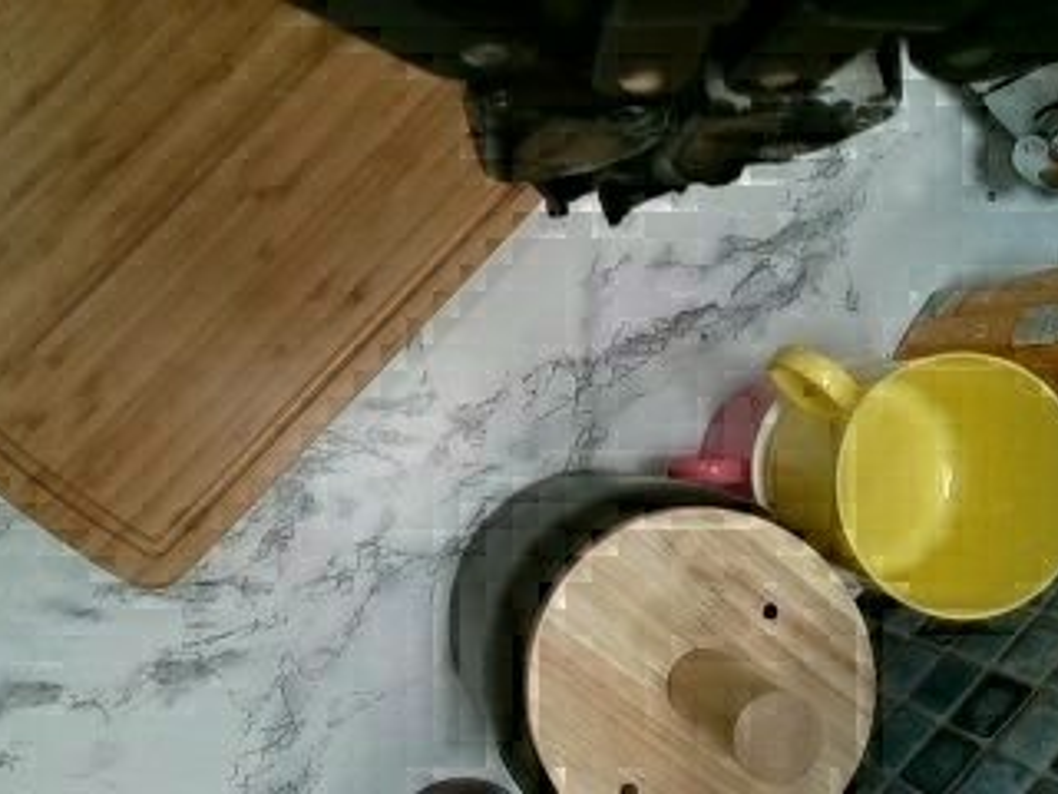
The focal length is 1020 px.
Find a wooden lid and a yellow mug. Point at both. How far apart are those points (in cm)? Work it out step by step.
Wooden lid: pixel (702, 669), depth ~ 38.4 cm
Yellow mug: pixel (927, 474), depth ~ 47.8 cm
Offset in the image plane ~ 14.7 cm
Depth offset = 47.8 - 38.4 = 9.4 cm
Straight-line distance = sqrt(offset in the image plane**2 + depth offset**2) = sqrt(14.7**2 + 9.4**2) = 17.4 cm
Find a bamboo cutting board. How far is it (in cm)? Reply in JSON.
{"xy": [127, 220], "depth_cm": 53.1}
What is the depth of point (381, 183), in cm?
54.4
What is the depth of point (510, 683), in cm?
40.6
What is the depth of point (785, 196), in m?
0.580
